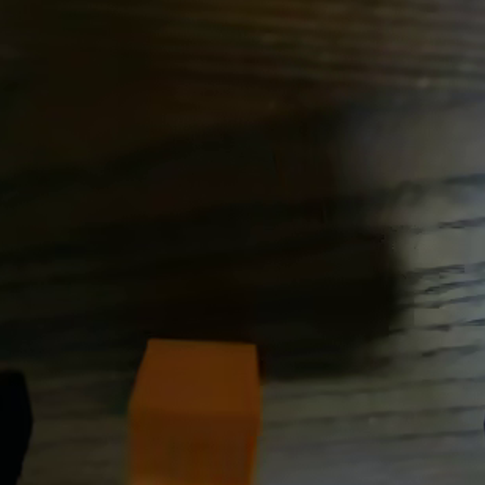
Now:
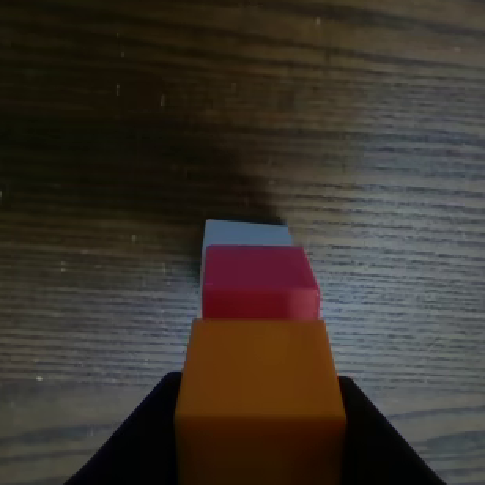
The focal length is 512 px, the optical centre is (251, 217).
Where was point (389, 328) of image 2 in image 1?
out of view
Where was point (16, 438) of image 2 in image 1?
[367, 203]
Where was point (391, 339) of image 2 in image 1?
out of view
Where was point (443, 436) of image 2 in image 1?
out of view
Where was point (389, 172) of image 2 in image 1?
out of view
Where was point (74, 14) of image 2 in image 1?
out of view
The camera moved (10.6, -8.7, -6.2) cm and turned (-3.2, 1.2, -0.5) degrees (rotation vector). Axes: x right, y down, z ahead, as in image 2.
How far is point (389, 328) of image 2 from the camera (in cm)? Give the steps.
Match in image 1: out of view, so can't triangulate
Estimated depth ~ 17.3 cm
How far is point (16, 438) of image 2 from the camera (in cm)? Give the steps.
Match in image 1: (367, 203)
Lens distortion: small
With the camera's turn undone = (367, 203) rotated by (3.2, -1.2, 0.5) degrees = (356, 175)
Shift in x = 356 - 16 = 340 px
Pixels from centre = 356 - 251 = 105 px
Depth = (focal length * move right - pixels from centre * move ahead) / shift = (512 * 10.6 - 105 * (-6.2)) / 340 = (5427.2 - (-651)) / 340 = 6078.2 / 340 = 17.9 cm
